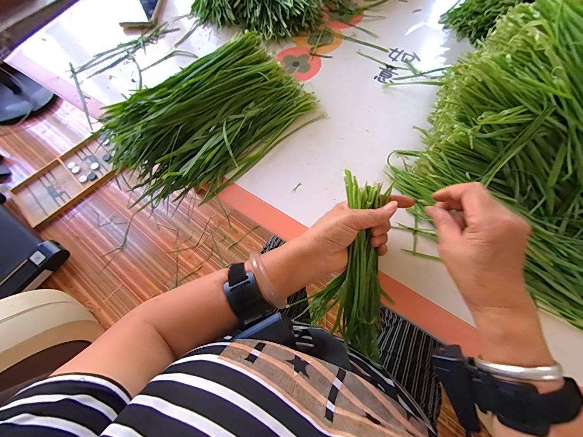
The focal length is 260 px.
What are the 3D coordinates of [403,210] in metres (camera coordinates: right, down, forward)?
(0.164, -0.011, 0.375)

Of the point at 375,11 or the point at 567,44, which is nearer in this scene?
the point at 567,44

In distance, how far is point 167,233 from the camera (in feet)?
3.78

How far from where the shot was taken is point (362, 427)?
0.20m

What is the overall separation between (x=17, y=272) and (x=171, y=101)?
3.709 ft

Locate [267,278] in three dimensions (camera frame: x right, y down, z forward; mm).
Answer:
(-27, 68, 289)

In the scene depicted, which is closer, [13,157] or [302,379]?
[302,379]

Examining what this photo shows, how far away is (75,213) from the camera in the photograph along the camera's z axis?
120.6 centimetres

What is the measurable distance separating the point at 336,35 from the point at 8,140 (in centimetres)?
179.3

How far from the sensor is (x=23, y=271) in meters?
1.01

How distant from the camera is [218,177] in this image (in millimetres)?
408

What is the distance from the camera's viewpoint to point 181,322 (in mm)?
260

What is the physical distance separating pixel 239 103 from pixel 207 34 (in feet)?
0.96

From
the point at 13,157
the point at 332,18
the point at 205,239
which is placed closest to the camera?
the point at 332,18

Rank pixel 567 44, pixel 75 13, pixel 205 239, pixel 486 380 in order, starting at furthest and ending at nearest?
pixel 205 239
pixel 75 13
pixel 567 44
pixel 486 380

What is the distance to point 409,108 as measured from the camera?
45.3 cm

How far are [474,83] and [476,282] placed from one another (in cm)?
23.3

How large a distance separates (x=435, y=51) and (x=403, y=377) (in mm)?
625

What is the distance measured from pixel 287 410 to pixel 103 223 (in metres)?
1.33

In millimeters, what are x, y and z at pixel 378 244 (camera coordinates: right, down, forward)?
(105, 31, 313)

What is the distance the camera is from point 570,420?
7.76 inches

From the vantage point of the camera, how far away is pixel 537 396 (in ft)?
0.67

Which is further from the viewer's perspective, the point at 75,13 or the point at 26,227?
the point at 26,227
